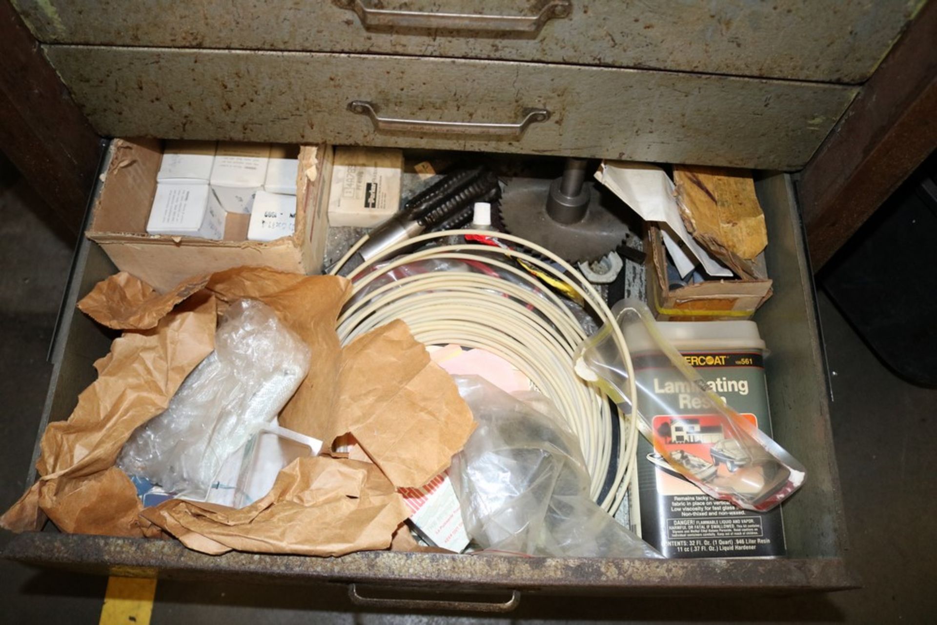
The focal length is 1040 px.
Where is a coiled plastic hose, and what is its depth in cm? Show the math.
Position in the image: (505, 333)
Opposite edges: (362, 238), (637, 432)
Apparent size = √((637 - 362)² + (432 - 238)²) = 337 px
True size ≈ 28.3 cm
Distance = focal length · true size / apparent size = 1040 · 28.3 / 337 = 87.3 cm
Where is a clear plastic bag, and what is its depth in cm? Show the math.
Position in the image: (679, 395)
Opposite edges: (599, 332), (781, 500)
Apparent size = √((781 - 599)² + (500 - 332)²) = 248 px
True size ≈ 19.6 cm
Distance = focal length · true size / apparent size = 1040 · 19.6 / 248 = 82.2 cm
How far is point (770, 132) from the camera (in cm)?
76.0
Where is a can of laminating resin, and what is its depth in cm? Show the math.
Position in the image: (707, 445)
Opposite edges: (700, 555), (711, 321)
Apparent size = √((711 - 700)² + (555 - 321)²) = 234 px
True size ≈ 18.5 cm
Distance = focal length · true size / apparent size = 1040 · 18.5 / 234 = 82.2 cm
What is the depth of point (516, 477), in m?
0.817
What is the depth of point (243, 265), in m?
0.808
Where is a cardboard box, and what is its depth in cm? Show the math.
Position in the image: (193, 251)
Opposite edges: (90, 217), (326, 227)
Apparent size = √((326 - 90)² + (227 - 217)²) = 236 px
True size ≈ 18.3 cm
Distance = focal length · true size / apparent size = 1040 · 18.3 / 236 = 80.6 cm
